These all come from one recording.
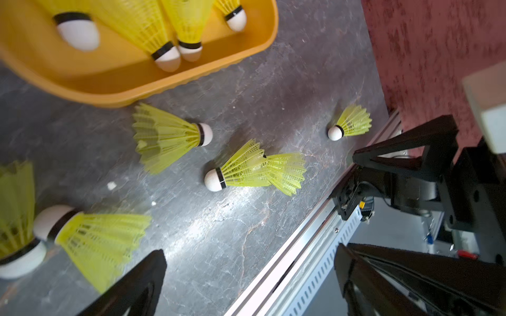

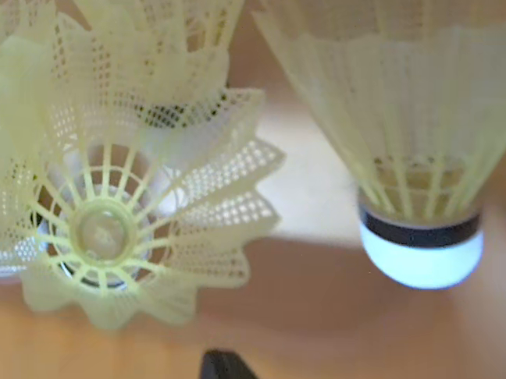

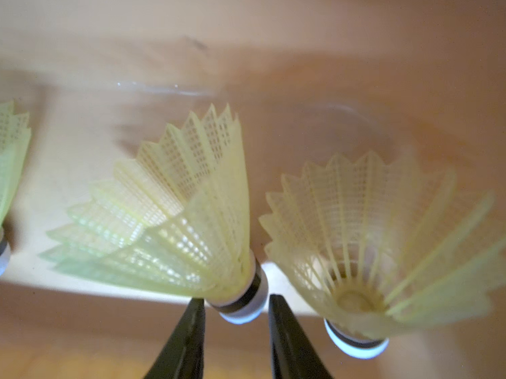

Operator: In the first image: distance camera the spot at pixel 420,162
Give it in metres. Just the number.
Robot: 0.181
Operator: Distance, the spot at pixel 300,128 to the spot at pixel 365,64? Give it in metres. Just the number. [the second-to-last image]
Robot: 0.050
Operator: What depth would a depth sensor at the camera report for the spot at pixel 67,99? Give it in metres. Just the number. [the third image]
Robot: 0.085
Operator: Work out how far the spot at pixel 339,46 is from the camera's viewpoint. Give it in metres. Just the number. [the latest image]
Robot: 0.088
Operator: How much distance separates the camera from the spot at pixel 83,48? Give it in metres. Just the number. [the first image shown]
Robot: 0.158
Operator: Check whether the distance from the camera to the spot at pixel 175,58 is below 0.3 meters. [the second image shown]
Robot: Yes.
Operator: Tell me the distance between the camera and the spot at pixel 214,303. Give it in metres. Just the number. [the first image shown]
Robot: 0.237
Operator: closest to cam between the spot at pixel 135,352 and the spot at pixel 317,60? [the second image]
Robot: spot at pixel 317,60
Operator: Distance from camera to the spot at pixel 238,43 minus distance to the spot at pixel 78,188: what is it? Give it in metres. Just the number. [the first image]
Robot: 0.090
